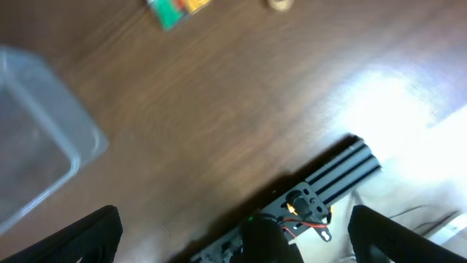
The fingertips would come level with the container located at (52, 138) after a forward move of 0.249 m.
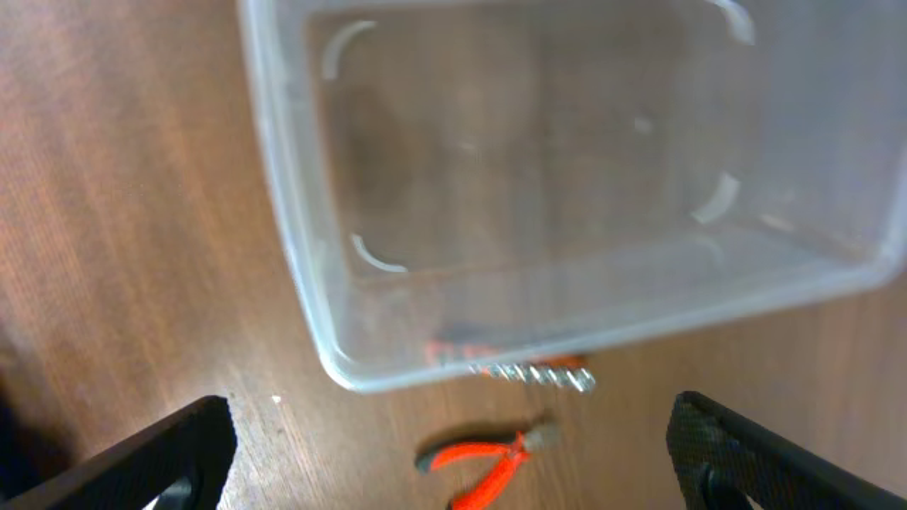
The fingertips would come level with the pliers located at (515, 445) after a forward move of 0.181 m.
